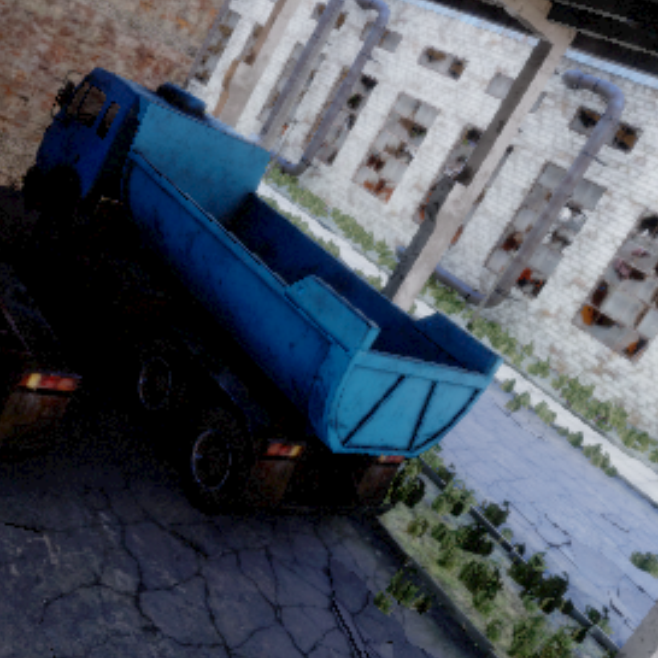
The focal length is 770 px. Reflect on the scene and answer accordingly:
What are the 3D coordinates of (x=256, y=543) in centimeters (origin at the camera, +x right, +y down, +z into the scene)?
(-96, 257, 990)

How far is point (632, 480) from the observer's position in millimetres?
22505

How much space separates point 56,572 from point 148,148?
6.86 m

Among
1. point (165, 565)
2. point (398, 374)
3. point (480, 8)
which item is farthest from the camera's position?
point (480, 8)

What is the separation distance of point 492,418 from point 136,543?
13.6 m

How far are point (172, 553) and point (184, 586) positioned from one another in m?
0.48

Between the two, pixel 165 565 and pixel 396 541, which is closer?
pixel 165 565

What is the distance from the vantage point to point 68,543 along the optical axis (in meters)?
7.95

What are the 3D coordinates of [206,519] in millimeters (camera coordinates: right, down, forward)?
(-1562, 2268, 9717)

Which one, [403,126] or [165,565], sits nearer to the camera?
[165,565]

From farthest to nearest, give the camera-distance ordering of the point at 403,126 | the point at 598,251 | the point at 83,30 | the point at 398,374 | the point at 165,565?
the point at 403,126
the point at 598,251
the point at 83,30
the point at 398,374
the point at 165,565

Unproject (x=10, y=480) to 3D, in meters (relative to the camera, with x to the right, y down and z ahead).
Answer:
(-3.46, 1.61, 8.24)

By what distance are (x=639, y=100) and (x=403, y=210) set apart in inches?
435

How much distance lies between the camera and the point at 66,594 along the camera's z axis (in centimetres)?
738

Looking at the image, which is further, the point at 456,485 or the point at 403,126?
the point at 403,126

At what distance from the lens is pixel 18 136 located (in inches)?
622

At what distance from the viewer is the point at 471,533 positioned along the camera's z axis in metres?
13.0

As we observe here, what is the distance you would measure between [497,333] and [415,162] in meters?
10.6

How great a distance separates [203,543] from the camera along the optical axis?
9.21m

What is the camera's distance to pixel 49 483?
8.58 m

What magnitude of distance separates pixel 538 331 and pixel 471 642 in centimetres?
2273

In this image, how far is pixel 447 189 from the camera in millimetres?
13365

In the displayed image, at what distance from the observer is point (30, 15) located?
571 inches
